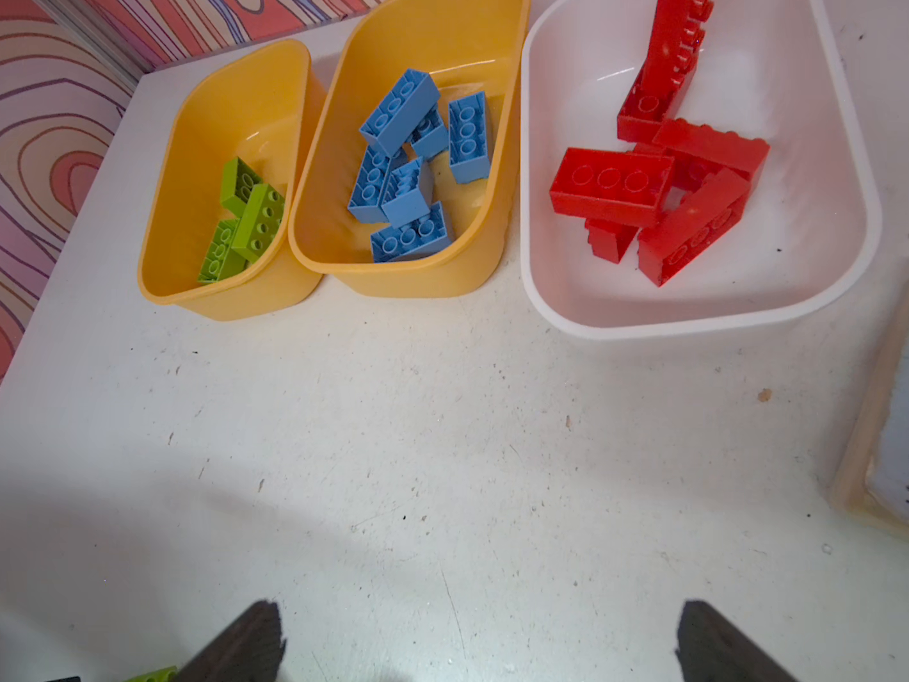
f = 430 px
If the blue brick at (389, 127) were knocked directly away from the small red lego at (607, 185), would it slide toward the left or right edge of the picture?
left

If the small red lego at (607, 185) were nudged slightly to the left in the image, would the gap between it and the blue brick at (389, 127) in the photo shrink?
yes

